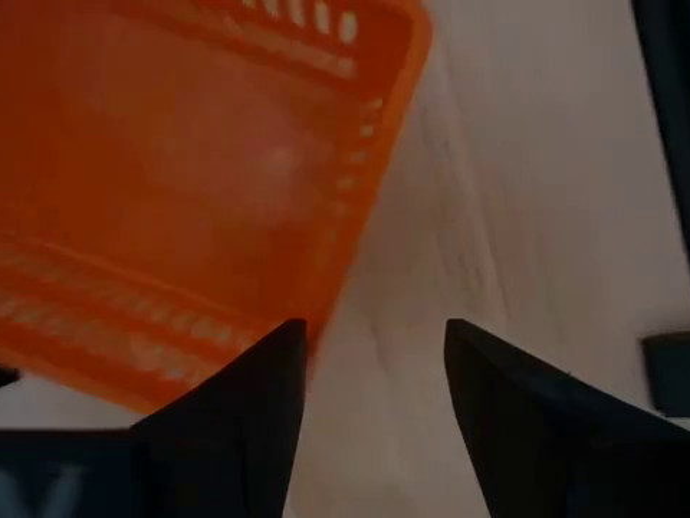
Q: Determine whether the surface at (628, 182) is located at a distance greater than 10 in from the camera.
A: No.
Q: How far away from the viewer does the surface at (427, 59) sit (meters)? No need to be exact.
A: Approximately 0.15 m.
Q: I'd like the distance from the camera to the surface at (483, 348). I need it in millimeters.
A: Approximately 88 mm.
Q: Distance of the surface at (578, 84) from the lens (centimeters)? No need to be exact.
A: Approximately 15 cm.
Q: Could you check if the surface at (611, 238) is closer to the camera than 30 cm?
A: Yes.
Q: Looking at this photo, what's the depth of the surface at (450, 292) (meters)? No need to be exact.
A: Approximately 0.16 m.
